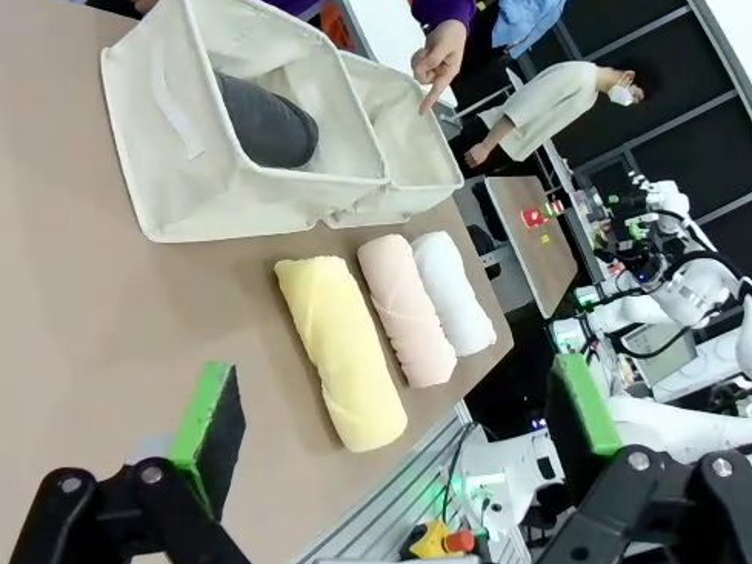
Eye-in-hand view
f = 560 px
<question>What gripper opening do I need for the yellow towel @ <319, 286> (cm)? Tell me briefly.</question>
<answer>Maybe 7 centimeters.</answer>
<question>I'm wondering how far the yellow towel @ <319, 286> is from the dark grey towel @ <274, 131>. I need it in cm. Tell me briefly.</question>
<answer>Roughly 18 centimeters in a straight line.</answer>
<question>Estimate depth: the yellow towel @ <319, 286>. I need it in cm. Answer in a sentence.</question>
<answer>I'd estimate 58 centimeters.</answer>
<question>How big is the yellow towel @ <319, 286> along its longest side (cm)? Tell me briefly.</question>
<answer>21 centimeters end to end.</answer>
